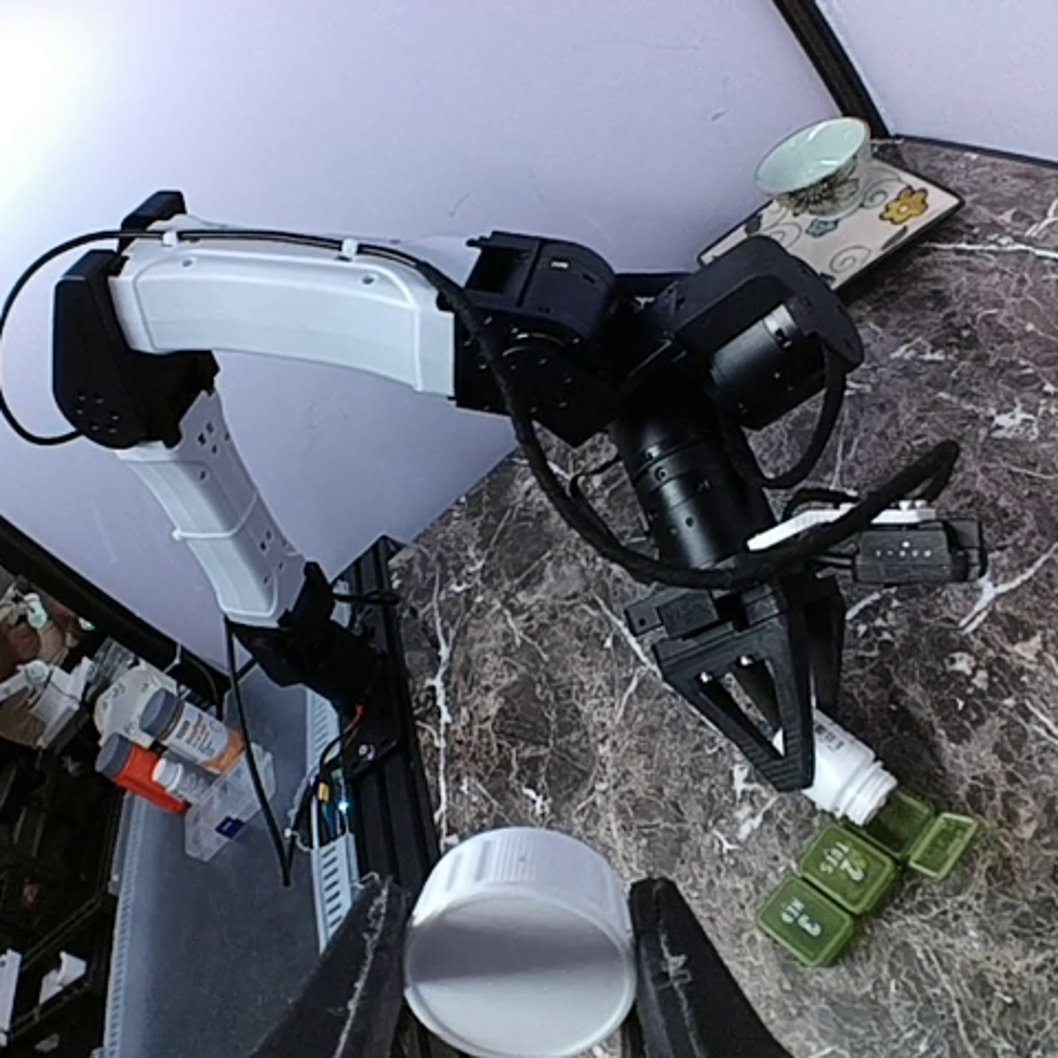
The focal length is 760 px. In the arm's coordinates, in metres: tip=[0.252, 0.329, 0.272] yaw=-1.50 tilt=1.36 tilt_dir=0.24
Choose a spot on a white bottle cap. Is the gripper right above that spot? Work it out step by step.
White bottle cap: at (519, 968)
Going straight down, the gripper lands at: (517, 914)
Offset right in the picture ≈ 0.006 m
Offset up in the picture ≈ -0.010 m
Picture right, in the arm's axes = (cos(yaw), sin(yaw)) = (cos(-1.50), sin(-1.50)) = (0.071, -0.997)
Picture up, in the arm's axes = (-sin(yaw), cos(yaw)) = (0.997, 0.071)
Move = offset right * picture right + offset up * picture up = 0.006 * (0.071, -0.997) + (-0.010) * (0.997, 0.071) = (-0.010, -0.007) m
New position = tip + move = (0.252, 0.329) + (-0.010, -0.007) = (0.242, 0.322) m
Length of the move = sqrt((-0.010)^2 + (-0.007)^2) = 0.012 m
Lined up (within 0.02 m)? 0.012 < 0.02, so yes
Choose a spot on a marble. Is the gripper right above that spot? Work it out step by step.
Marble: at (1056, 699)
Going straight down, the gripper lands at: (517, 914)
Offset right in the picture ≈ 0.108 m
Offset up in the picture ≈ 0.124 m
Picture right, in the arm's axes = (cos(yaw), sin(yaw)) = (cos(-1.50), sin(-1.50)) = (0.071, -0.997)
Picture up, in the arm's axes = (-sin(yaw), cos(yaw)) = (0.997, 0.071)
Move = offset right * picture right + offset up * picture up = 0.108 * (0.071, -0.997) + 0.124 * (0.997, 0.071) = (0.131, -0.099) m
New position = tip + move = (0.252, 0.329) + (0.131, -0.099) = (0.383, 0.230) m
Length of the move = sqrt(0.131^2 + (-0.099)^2) = 0.164 m
Lined up (within 0.02 m)? 0.164 >= 0.02, so no
